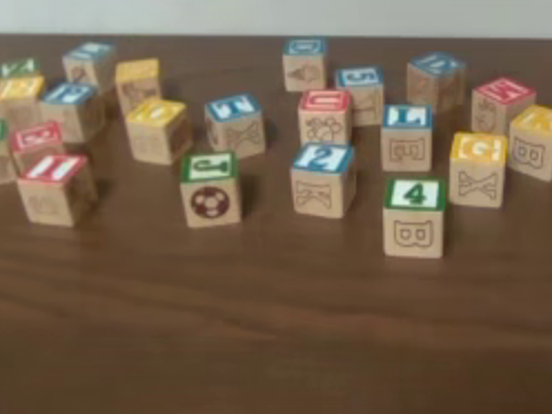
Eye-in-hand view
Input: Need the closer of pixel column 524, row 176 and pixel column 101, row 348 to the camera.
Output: Pixel column 101, row 348.
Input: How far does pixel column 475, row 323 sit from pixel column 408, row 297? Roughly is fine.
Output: 0.03 meters.
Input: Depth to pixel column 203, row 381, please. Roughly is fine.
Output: 0.32 meters.
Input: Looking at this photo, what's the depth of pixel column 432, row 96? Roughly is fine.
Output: 0.48 meters.
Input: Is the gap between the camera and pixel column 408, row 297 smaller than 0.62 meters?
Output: Yes.
